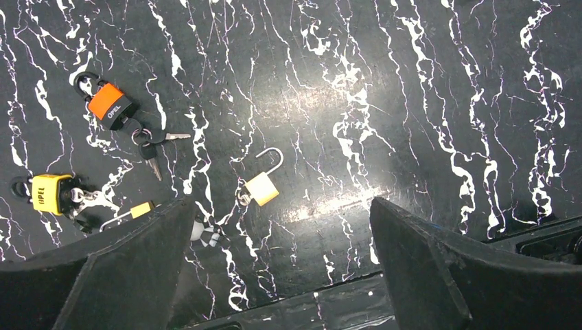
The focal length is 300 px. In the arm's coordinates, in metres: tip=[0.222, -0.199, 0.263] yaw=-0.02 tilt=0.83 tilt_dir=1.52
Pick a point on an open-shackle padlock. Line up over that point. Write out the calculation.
Open-shackle padlock: at (263, 188)
Where the gripper would land: (276, 172)
Error right in the picture ≈ -0.017 m
Error up in the picture ≈ -0.019 m
Picture right, in the arm's axes = (cos(yaw), sin(yaw)) = (cos(-0.02), sin(-0.02)) = (1.000, -0.020)
Picture up, in the arm's axes = (-sin(yaw), cos(yaw)) = (0.020, 1.000)
Move = error right × picture right + error up × picture up = -0.017 × (1.000, -0.020) + (-0.019) × (0.020, 1.000) = (-0.017, -0.019) m
Target = tip + move = (0.222, -0.199) + (-0.017, -0.019) = (0.205, -0.218) m
Length of the move = √((-0.017)² + (-0.019)²) = 0.025 m
Already lined up (within 0.02 m)? 0.025 ≥ 0.02, so no
